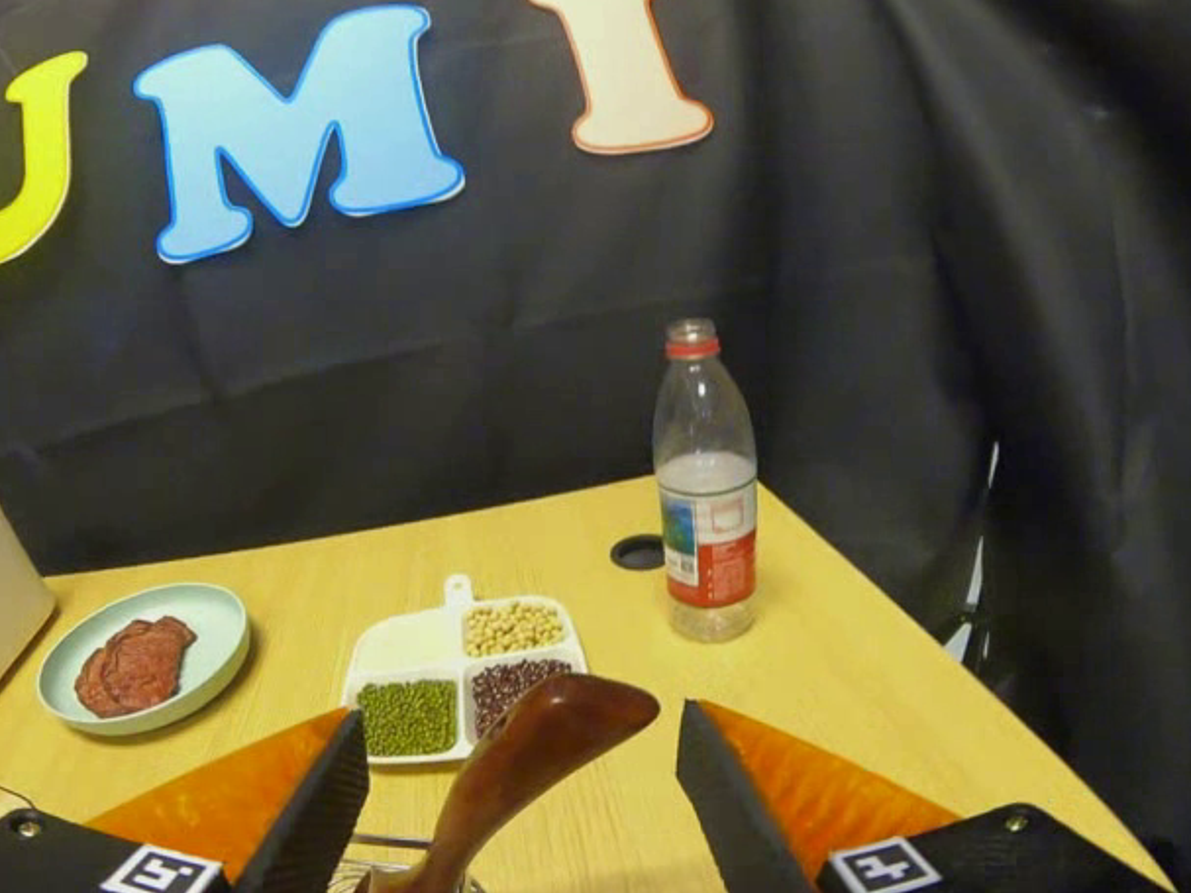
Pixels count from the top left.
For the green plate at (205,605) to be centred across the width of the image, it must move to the right.
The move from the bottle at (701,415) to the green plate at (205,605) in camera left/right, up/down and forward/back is 14.2 inches left, 6.6 inches down and 5.8 inches forward.
